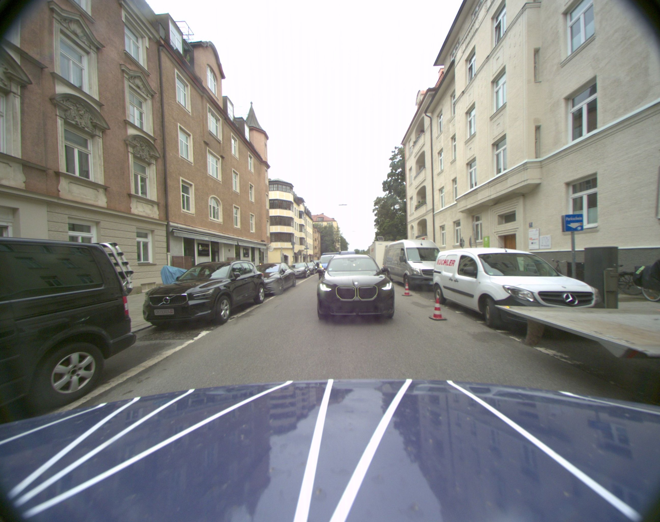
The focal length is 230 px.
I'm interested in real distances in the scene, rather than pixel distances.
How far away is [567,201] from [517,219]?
267cm

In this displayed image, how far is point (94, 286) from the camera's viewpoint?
10.5 ft

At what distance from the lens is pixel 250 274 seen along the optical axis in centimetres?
804

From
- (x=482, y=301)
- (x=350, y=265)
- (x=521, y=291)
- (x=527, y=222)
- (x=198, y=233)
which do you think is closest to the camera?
(x=521, y=291)

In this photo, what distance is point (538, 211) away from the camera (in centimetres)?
1115

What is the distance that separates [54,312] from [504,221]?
58.9 feet

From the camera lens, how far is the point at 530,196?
11.6 meters

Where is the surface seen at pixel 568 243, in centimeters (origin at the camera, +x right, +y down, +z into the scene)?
(991, -82, 968)

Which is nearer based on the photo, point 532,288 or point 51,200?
point 532,288

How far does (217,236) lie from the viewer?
18.5 meters

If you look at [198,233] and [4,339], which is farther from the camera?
[198,233]

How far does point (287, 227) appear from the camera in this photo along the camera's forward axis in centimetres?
4569

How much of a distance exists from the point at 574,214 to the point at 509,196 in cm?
356

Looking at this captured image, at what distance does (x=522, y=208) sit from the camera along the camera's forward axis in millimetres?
11984

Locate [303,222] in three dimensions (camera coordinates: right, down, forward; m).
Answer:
(-6.69, -10.04, 56.30)

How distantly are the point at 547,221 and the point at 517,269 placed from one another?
7.08 m

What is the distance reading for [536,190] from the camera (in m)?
11.1

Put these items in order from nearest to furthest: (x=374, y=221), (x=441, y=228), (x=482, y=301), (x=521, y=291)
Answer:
(x=521, y=291), (x=482, y=301), (x=441, y=228), (x=374, y=221)

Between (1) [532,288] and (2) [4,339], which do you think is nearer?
(2) [4,339]

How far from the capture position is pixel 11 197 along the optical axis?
6.81 meters

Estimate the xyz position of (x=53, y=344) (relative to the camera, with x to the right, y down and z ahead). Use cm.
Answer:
(-304, 88, 254)

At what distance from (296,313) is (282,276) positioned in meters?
4.48

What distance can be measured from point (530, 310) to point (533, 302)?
0.18 metres
